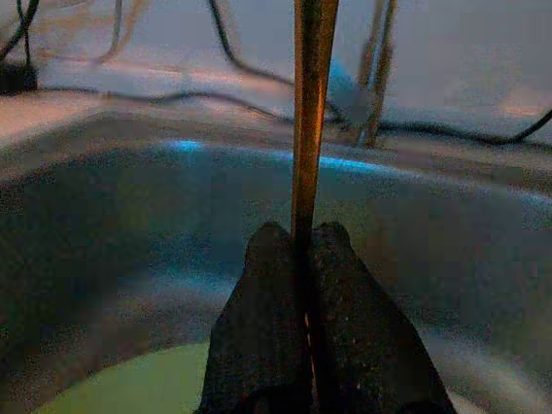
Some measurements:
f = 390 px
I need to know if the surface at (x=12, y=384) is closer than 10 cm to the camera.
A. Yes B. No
B
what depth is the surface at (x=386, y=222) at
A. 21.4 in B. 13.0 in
B
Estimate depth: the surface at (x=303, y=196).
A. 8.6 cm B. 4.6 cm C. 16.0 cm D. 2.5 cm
A
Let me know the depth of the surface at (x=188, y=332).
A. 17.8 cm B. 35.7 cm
B
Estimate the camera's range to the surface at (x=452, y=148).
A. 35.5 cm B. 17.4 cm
A
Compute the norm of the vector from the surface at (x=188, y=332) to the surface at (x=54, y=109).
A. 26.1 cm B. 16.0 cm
A
